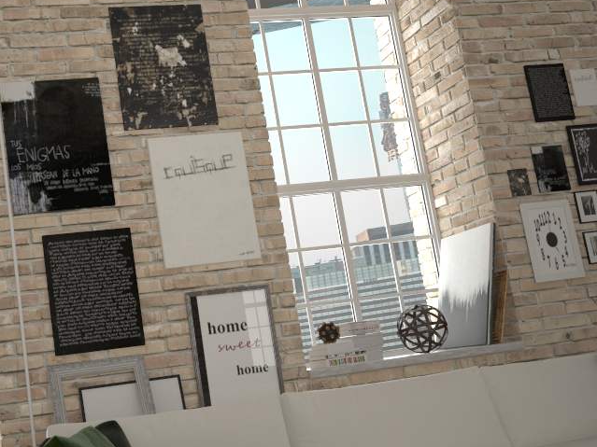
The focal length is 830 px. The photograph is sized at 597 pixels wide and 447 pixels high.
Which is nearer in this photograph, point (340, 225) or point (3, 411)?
point (3, 411)

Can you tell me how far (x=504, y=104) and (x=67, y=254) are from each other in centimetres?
306

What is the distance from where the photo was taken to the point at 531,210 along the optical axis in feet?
18.8

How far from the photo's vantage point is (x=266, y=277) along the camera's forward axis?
497cm

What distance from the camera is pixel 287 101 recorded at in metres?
6.05

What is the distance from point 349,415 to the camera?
3555 mm

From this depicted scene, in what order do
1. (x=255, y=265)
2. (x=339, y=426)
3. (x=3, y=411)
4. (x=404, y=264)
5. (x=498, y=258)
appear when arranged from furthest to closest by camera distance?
(x=404, y=264), (x=498, y=258), (x=255, y=265), (x=3, y=411), (x=339, y=426)

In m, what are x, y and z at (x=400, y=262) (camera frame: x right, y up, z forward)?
(0.70, -0.28, 6.11)

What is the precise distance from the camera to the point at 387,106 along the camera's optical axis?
6334 mm

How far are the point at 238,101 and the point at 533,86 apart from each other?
2051mm

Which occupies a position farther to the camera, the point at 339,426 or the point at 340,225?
the point at 340,225

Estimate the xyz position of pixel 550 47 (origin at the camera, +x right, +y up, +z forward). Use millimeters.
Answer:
(1666, 1190, 6070)

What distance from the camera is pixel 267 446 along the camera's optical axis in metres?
3.38

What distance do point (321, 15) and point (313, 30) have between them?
0.13 meters

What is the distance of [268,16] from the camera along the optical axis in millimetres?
6100

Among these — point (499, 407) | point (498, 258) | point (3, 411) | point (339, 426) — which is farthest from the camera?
point (498, 258)

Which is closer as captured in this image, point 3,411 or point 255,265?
point 3,411

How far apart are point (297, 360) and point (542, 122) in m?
2.37

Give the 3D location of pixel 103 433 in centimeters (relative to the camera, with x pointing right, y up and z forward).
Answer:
(-74, -81, 312)

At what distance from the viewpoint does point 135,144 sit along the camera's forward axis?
4.83 metres

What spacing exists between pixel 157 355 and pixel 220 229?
2.72ft

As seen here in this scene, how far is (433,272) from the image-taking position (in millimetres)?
6193

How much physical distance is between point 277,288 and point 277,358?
411 mm
